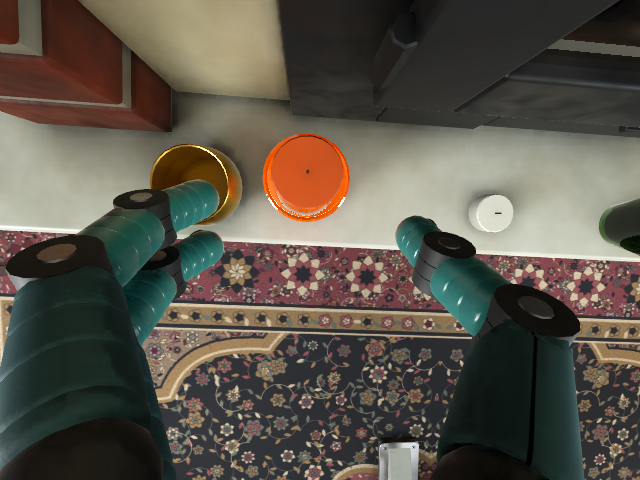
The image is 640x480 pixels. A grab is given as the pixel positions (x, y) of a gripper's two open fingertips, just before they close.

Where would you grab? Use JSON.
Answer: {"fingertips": [[487, 240], [491, 184]]}

